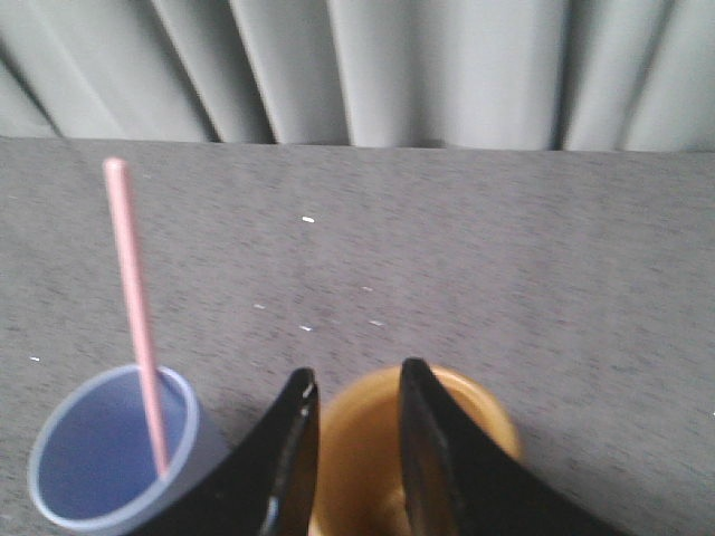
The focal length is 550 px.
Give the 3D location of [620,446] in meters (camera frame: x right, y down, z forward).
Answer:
(0.151, 0.108, 0.315)

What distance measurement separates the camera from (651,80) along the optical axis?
422 mm

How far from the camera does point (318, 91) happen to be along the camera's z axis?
0.543 metres

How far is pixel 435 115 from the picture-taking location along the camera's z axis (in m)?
0.528

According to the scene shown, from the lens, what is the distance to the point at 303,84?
533mm

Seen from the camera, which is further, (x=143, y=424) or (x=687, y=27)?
(x=687, y=27)

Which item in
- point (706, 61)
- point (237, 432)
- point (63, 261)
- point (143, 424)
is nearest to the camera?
point (143, 424)

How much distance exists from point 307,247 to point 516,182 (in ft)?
0.604

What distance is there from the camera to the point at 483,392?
8.41 inches

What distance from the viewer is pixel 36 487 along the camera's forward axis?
0.802 feet

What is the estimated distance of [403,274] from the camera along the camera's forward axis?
0.424 meters

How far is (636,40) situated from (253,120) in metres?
0.358

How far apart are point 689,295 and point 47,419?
45.2 centimetres

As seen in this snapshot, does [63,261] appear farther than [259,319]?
Yes

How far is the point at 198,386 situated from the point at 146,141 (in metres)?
0.331

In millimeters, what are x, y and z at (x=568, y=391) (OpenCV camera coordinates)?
(132, 84, 341)

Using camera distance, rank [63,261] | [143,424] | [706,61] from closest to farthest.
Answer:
[143,424] → [706,61] → [63,261]

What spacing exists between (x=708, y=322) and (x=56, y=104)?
0.649 meters

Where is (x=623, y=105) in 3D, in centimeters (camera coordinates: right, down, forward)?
(21.5, -11.9, 44.1)

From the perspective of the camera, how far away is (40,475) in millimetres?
251

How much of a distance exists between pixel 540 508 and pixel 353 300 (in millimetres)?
353

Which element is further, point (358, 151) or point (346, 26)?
point (358, 151)

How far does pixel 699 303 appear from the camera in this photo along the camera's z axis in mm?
364
